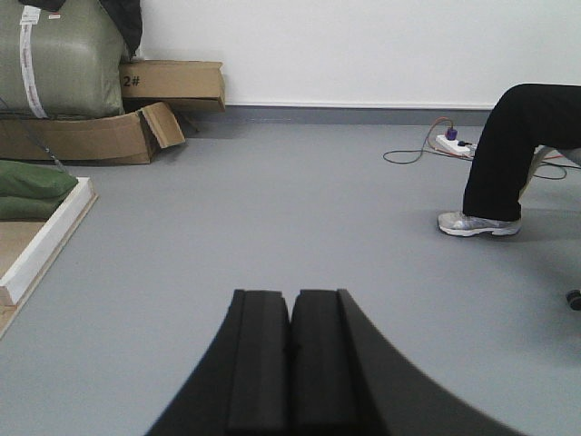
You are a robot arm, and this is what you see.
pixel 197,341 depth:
1.258 m
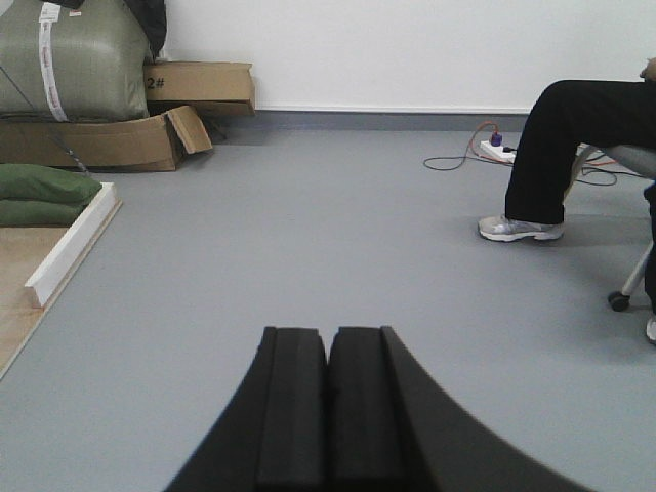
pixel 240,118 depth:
2.789 m
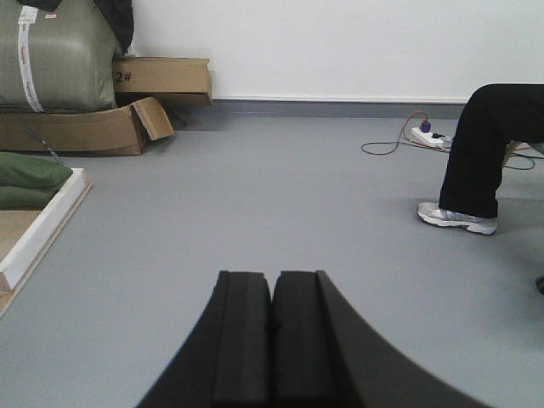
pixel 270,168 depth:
2.081 m
